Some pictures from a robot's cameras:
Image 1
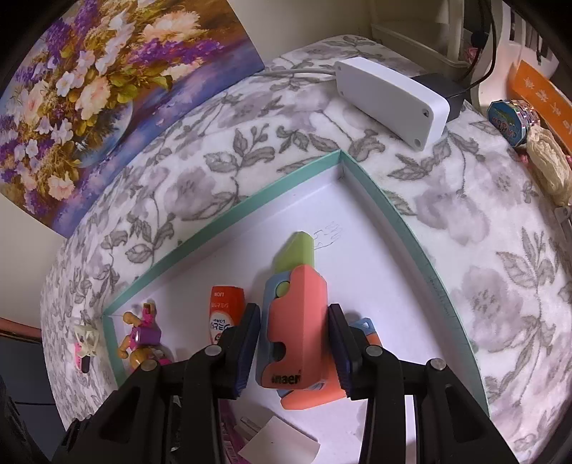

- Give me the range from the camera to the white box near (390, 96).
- around 5 inches
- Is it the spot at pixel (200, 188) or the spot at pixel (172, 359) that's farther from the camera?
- the spot at pixel (200, 188)
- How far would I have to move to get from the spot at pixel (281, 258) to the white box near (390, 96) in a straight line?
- around 6 inches
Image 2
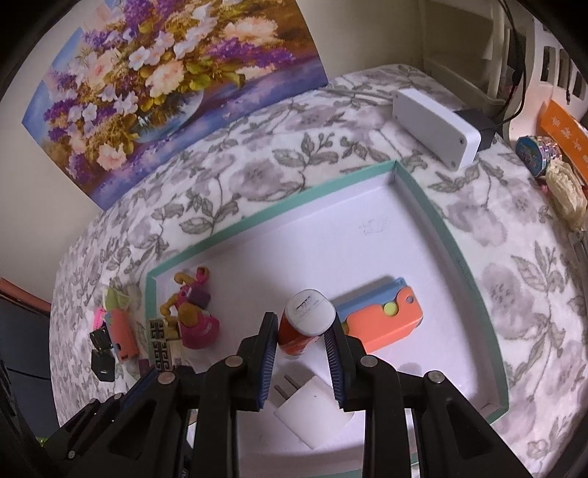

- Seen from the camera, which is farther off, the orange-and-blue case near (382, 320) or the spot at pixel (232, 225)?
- the spot at pixel (232, 225)
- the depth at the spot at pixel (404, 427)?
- around 2 inches
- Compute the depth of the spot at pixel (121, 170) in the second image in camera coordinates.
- around 14 inches
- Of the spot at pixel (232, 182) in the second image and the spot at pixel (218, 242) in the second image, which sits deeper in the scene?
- the spot at pixel (232, 182) in the second image
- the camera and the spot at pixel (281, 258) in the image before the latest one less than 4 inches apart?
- no
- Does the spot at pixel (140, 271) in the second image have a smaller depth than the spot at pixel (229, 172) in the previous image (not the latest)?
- no
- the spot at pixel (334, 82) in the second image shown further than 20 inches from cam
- no
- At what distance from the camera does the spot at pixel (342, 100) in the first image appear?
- around 7 inches
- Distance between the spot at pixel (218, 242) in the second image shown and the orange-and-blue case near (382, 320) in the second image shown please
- around 7 inches
